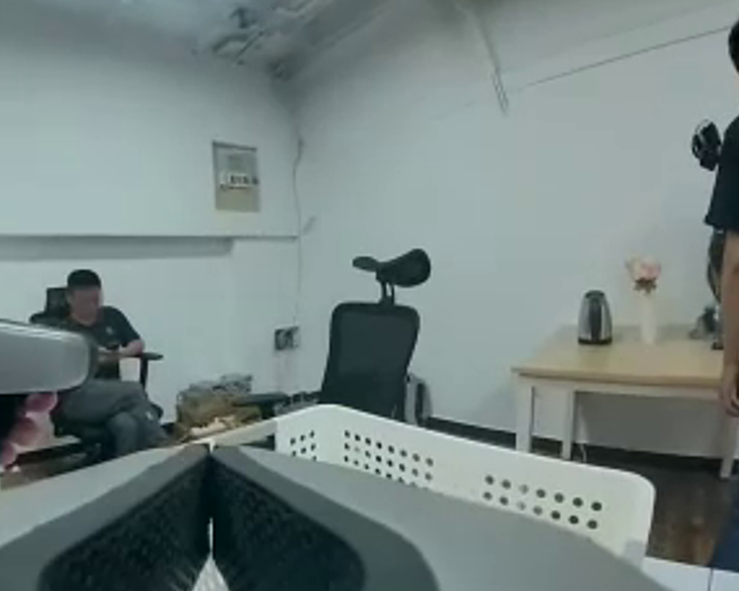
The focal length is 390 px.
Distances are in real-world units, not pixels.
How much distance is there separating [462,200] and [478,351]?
966 mm

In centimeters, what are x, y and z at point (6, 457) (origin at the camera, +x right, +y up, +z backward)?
(-17.7, -9.3, -13.6)

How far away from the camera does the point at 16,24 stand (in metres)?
1.491

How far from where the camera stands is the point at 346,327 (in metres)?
1.687

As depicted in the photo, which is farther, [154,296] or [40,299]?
[154,296]

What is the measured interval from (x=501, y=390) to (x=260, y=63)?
325.0 cm

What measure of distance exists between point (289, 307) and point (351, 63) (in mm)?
2138

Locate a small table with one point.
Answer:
(644, 366)

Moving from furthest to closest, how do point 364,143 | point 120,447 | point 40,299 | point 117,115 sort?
point 364,143 → point 117,115 → point 40,299 → point 120,447

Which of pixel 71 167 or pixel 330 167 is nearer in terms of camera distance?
pixel 71 167

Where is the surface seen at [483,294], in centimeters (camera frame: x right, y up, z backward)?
(72.7, 0.4, -263.9)

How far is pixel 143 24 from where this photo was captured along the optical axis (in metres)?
2.244

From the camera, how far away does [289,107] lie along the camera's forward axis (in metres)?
3.387

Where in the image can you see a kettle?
[595,317]

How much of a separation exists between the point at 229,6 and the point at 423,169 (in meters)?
1.878

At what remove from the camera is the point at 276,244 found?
3.300m

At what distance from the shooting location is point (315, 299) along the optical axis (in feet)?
11.357

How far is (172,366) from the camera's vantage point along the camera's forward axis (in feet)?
8.512

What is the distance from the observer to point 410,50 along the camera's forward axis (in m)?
2.667
